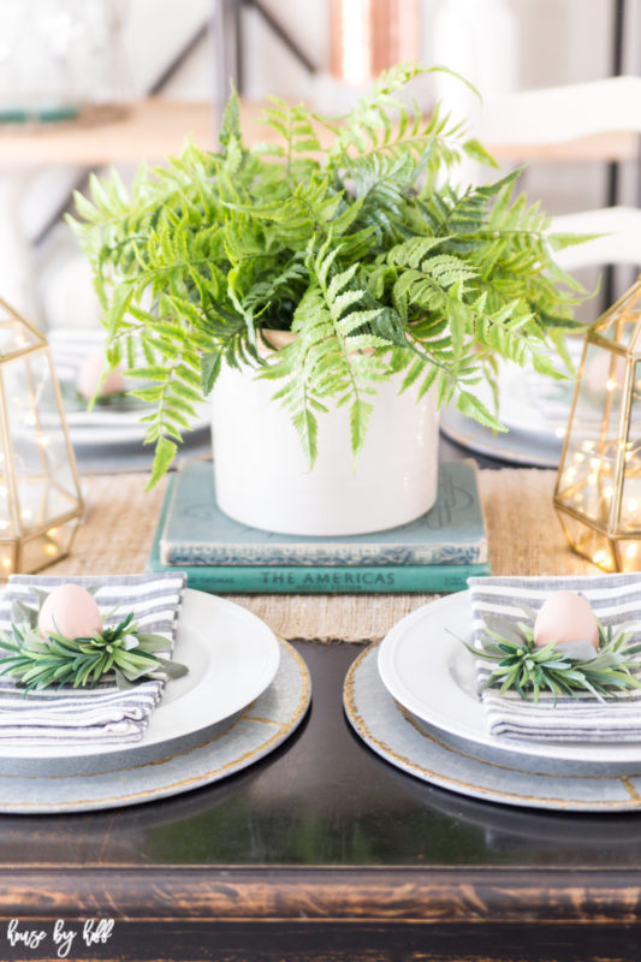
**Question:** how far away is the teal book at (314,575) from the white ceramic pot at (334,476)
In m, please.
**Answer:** 0.07m

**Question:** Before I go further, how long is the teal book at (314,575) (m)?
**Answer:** 0.25m

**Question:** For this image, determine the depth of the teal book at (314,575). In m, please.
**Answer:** 1.25m

